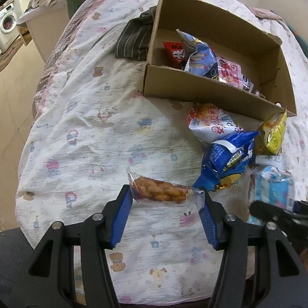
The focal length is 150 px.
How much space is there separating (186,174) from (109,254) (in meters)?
0.153

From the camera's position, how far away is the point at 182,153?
20.4cm

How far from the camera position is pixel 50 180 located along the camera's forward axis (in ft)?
0.561

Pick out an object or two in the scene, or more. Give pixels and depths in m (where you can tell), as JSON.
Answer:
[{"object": "striped cloth", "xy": [134, 43], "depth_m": 0.221}, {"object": "washing machine", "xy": [4, 26]}, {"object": "cardboard box", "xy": [210, 92], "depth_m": 0.179}]

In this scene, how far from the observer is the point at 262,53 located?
221mm

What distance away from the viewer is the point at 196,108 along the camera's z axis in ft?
0.666

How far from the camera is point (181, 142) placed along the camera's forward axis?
20.8 cm

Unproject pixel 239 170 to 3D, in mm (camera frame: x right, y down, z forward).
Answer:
(92, 18, 137)

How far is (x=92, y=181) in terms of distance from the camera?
181 millimetres

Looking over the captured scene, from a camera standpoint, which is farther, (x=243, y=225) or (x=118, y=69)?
(x=118, y=69)

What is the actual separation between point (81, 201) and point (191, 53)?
0.259 metres

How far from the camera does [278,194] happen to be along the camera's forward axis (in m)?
0.106

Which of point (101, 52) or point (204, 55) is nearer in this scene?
point (204, 55)

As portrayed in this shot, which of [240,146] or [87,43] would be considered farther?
[87,43]

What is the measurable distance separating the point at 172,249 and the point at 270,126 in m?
0.227

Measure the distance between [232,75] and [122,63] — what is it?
0.218m

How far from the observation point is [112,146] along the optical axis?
0.642 ft

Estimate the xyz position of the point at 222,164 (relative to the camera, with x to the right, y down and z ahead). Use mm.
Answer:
(70, 10, 137)
